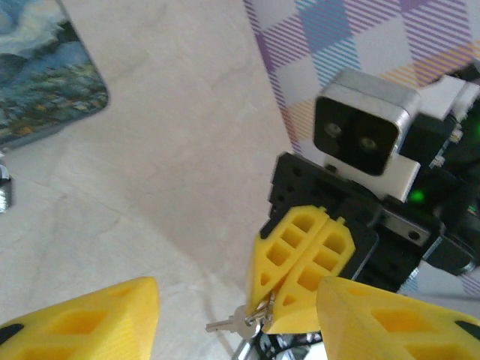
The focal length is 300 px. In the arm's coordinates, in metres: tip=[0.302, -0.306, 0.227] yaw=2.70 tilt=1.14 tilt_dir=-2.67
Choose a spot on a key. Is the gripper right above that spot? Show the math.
Key: at (237, 324)
Going straight down, the gripper lands at: (6, 291)
Offset right in the image ~ 0.061 m
Offset up in the image ~ -0.017 m
Image right, in the arm's axes = (cos(yaw), sin(yaw)) = (cos(2.70), sin(2.70)) = (-0.904, 0.427)
Image up, in the arm's axes = (-sin(yaw), cos(yaw)) = (-0.427, -0.904)
Move = offset right * image right + offset up * image up = 0.061 * (-0.904, 0.427) + (-0.017) * (-0.427, -0.904) = (-0.048, 0.041) m
Goal = tip + move = (0.302, -0.306) + (-0.048, 0.041) = (0.254, -0.265) m
Distance to move = sqrt((-0.048)**2 + 0.041**2) = 0.063 m
Lined up (within 0.02 m)? 0.063 >= 0.02, so no
